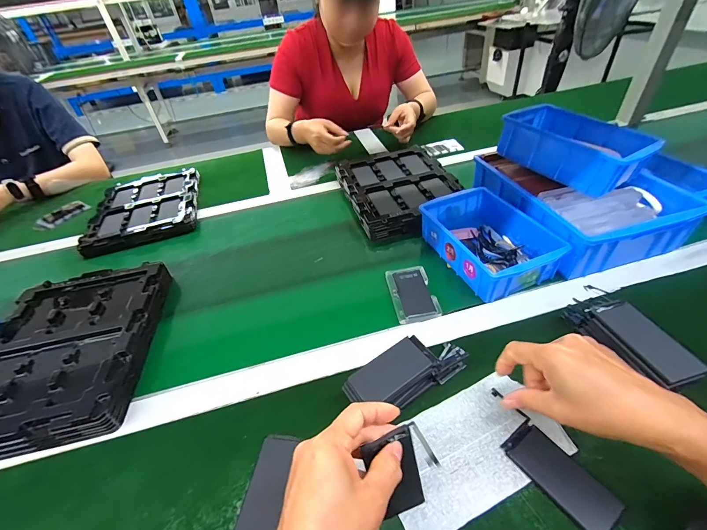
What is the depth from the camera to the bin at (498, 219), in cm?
52.4
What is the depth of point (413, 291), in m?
0.493
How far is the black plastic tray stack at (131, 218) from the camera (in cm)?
73.9
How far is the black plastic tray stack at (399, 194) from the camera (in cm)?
70.4
